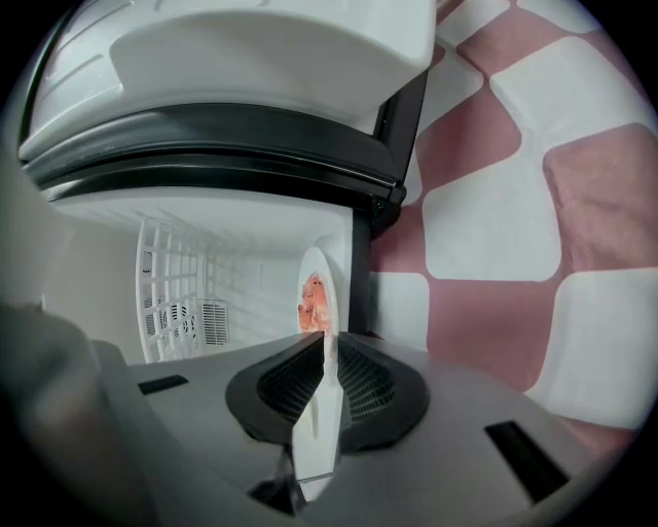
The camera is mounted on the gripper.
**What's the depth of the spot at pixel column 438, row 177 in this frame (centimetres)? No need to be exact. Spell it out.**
ten centimetres

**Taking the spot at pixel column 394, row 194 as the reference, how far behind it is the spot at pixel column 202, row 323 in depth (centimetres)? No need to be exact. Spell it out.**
fifteen centimetres

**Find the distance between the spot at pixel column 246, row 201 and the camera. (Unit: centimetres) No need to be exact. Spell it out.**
eleven centimetres

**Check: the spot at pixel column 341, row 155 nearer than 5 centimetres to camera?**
no

